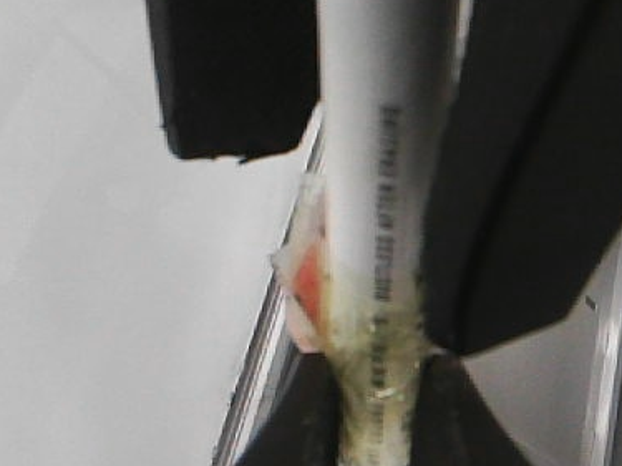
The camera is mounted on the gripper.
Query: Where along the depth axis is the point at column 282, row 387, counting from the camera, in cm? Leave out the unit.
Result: 31.5
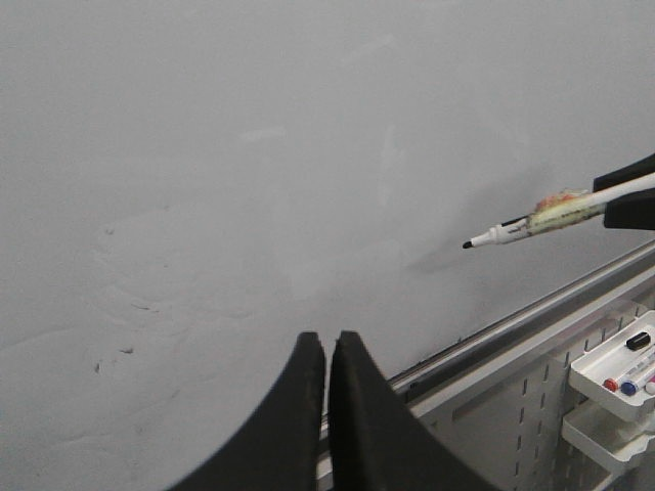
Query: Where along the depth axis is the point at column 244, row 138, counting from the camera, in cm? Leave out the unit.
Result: 29.8
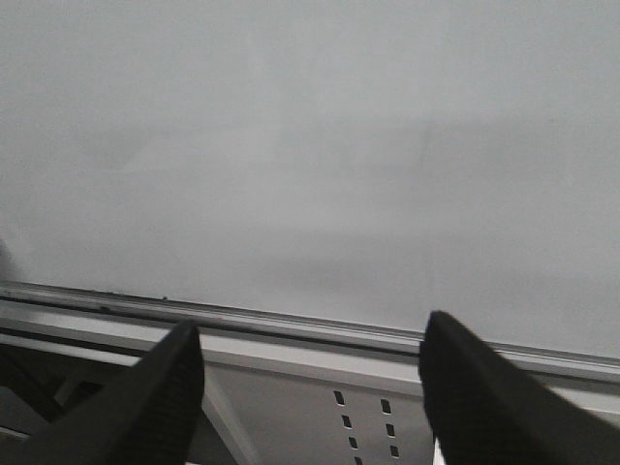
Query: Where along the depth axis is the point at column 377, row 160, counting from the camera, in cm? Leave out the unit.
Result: 22.2
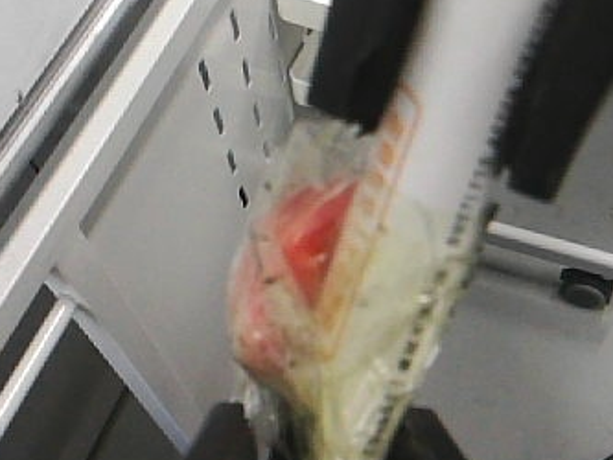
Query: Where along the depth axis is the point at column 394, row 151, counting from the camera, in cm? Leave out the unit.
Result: 9.6
